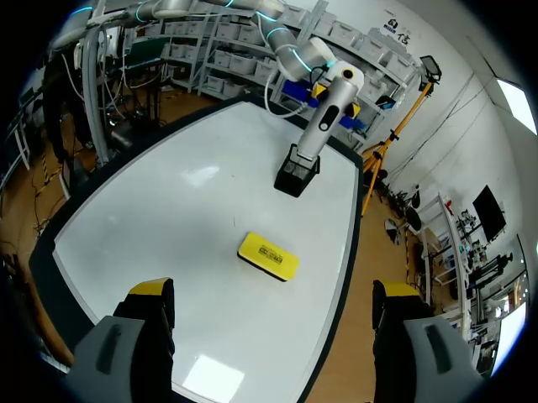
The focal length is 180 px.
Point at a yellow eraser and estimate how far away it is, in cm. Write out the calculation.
Pixel: (262, 253)
Opposite edges: (243, 242), (295, 272)
Size in the image = √((295 − 243)² + (272 − 242)²) = 60 px
Physical size ≈ 10.8 cm
Depth = focal length × physical size ÷ size in the image = 180 × 10.8 ÷ 60 = 32.4 cm
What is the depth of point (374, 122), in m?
1.759
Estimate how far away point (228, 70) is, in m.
1.720
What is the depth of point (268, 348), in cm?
22.8
